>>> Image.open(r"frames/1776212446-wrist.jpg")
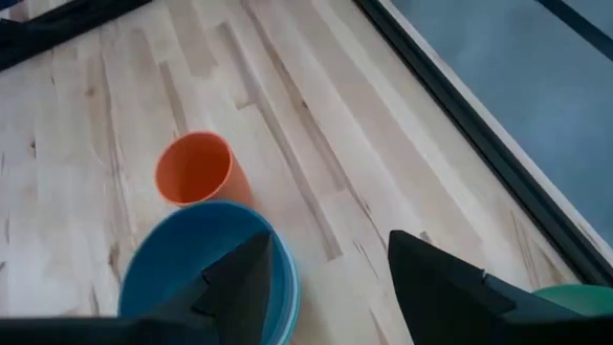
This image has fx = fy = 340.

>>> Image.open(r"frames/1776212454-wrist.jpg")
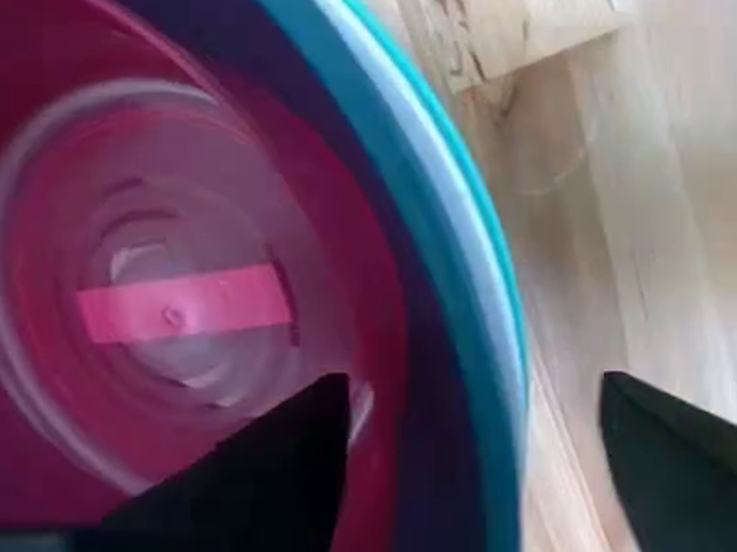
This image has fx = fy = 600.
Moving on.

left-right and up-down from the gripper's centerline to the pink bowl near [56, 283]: 10 cm to the left, then 1 cm up
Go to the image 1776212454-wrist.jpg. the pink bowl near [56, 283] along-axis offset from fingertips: 5 cm
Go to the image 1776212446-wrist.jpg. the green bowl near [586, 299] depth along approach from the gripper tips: 12 cm
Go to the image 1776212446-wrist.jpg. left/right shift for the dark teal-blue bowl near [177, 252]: 13 cm to the left
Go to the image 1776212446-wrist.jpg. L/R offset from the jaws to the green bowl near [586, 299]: 21 cm to the right
